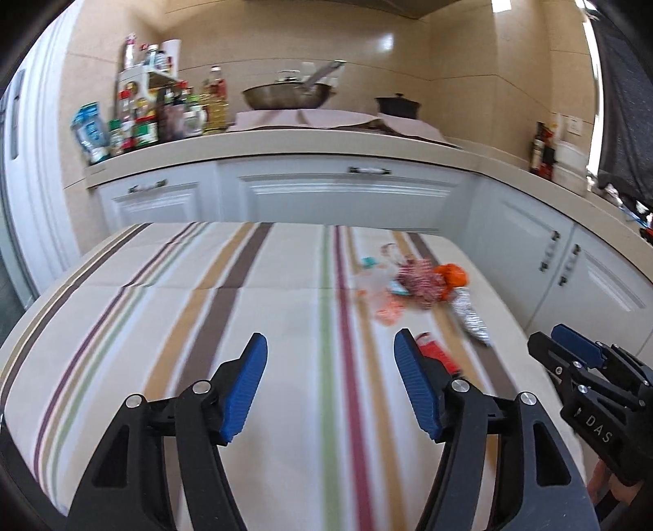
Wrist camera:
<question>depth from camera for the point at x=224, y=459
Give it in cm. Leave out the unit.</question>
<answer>12.9</answer>
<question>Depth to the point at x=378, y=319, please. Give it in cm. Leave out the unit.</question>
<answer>26.4</answer>
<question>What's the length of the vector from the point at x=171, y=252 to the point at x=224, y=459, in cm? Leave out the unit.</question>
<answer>35.0</answer>
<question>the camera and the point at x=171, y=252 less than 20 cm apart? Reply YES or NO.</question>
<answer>NO</answer>
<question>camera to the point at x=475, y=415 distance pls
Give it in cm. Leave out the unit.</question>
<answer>5.8</answer>
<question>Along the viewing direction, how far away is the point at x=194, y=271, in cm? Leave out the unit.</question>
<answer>32.1</answer>
